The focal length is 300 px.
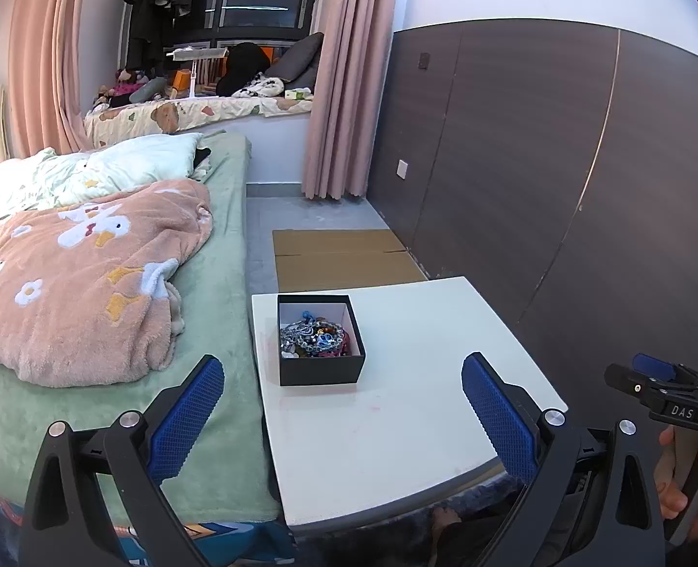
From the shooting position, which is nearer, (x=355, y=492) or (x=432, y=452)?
(x=355, y=492)

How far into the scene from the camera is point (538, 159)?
2.410 ft

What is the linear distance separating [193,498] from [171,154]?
941 mm

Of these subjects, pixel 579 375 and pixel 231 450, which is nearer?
pixel 231 450

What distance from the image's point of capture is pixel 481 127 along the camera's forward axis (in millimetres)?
946

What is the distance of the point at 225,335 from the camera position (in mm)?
424

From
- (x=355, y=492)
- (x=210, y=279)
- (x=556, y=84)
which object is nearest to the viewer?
(x=355, y=492)

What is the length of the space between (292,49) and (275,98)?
1.798ft

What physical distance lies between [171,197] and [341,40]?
137.8 centimetres

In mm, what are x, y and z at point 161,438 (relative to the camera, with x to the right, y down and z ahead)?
(-50, 43, 62)

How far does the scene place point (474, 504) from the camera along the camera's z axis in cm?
59.6

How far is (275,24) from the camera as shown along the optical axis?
181.6 centimetres

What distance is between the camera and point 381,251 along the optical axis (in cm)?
155.5

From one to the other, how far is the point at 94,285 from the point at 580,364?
1.107 meters

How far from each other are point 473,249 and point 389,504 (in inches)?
39.36

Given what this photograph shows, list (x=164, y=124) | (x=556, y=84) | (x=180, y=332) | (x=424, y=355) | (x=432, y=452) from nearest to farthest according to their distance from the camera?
(x=432, y=452) < (x=180, y=332) < (x=424, y=355) < (x=556, y=84) < (x=164, y=124)

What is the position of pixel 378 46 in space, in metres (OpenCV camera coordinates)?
(0.186, -1.377, 1.339)

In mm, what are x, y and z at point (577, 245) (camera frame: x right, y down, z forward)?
(637, -98, 650)

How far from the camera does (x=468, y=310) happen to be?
0.551m

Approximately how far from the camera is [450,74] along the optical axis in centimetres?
103.9

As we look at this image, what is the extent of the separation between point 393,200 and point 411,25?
1.128m

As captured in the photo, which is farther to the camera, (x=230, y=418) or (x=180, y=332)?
(x=180, y=332)

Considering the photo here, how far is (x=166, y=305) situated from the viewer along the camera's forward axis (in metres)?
0.390
